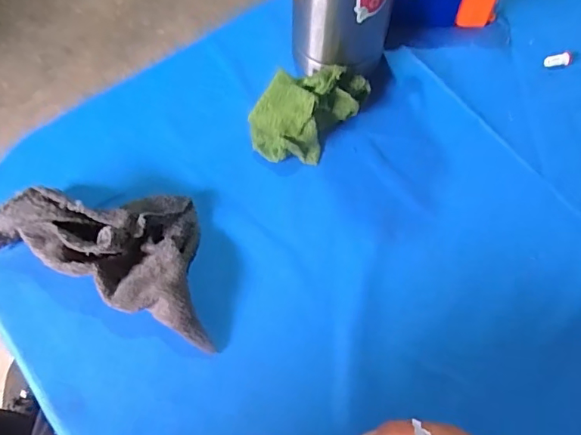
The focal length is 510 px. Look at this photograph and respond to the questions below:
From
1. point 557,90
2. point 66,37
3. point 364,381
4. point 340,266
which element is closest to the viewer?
point 364,381

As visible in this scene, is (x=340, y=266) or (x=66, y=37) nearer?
(x=340, y=266)

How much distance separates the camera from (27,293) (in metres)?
0.346

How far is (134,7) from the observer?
1.370m

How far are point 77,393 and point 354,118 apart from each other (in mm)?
287

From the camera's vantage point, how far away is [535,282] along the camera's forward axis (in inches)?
13.69

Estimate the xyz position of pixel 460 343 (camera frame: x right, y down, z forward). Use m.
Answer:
(0.111, 0.083, 0.331)

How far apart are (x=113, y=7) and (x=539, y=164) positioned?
1.285m

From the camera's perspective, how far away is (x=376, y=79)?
1.438ft

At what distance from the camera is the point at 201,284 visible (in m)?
0.350

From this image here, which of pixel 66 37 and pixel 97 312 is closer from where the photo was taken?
pixel 97 312

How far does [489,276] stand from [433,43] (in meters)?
0.223

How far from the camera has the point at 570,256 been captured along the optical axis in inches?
14.08

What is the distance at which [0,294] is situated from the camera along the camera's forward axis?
0.344 meters

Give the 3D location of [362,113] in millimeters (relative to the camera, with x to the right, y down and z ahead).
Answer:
(60, -87, 422)

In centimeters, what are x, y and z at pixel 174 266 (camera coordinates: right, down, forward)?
(-7.6, 3.3, 33.2)

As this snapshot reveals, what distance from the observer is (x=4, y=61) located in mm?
1272

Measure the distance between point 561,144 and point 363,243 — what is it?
18.9 centimetres

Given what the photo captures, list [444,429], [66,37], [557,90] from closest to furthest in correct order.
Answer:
[444,429] → [557,90] → [66,37]

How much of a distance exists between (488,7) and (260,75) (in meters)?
0.215

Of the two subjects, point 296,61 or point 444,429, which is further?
point 296,61

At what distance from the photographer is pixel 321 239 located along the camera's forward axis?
0.365 metres

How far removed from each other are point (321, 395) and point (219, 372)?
6.7cm
